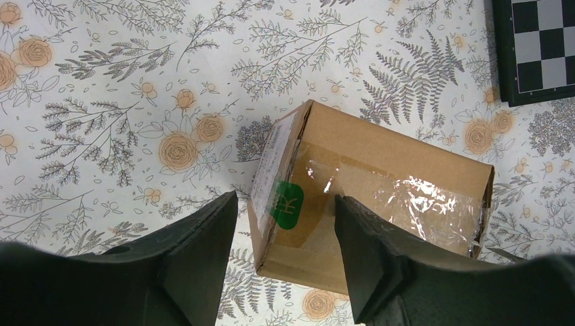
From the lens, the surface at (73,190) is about 29.0 cm away.
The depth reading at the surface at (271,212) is 14.7 cm.
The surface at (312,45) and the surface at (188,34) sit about 13.2 cm from each other.
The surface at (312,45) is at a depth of 32.5 cm.
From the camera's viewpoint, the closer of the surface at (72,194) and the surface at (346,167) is the surface at (346,167).
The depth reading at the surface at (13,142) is 27.8 cm.
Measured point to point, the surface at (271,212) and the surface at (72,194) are 25.3 cm apart.
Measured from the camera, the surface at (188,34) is 30.1 cm away.
